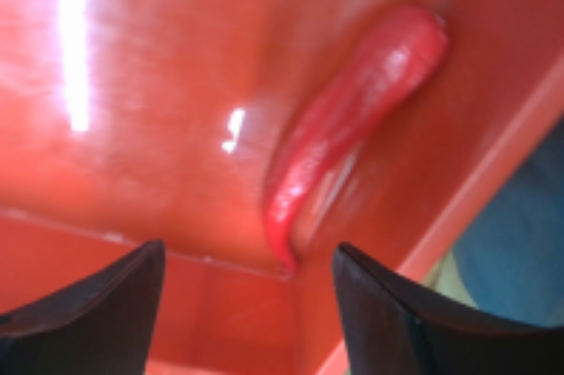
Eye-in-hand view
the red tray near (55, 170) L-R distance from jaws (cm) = left: 10.7
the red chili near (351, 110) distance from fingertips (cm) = 7.7
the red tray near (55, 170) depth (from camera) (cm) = 20.9
